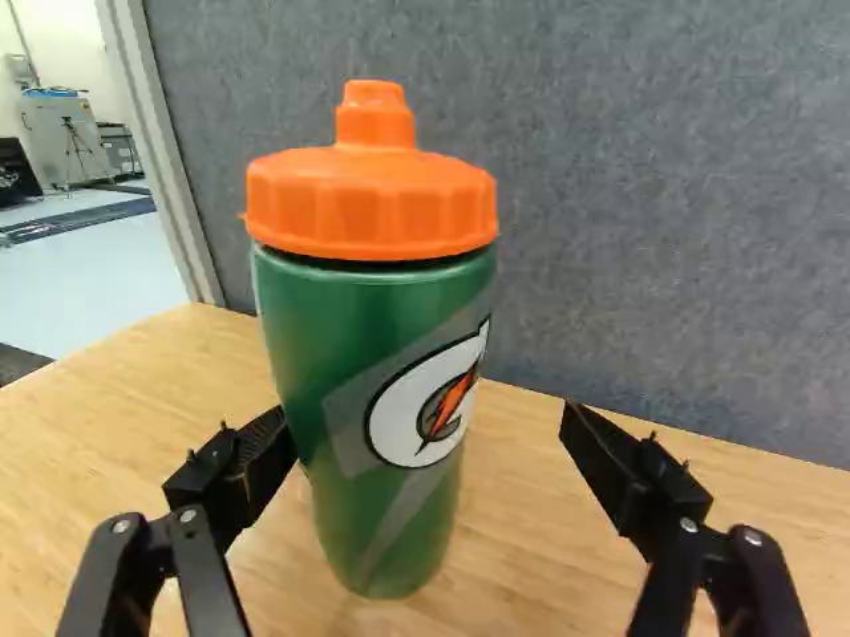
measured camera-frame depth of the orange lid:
6.5 cm.
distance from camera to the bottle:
6.8 cm.
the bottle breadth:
6.4 cm.
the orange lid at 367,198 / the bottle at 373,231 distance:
0.7 cm.
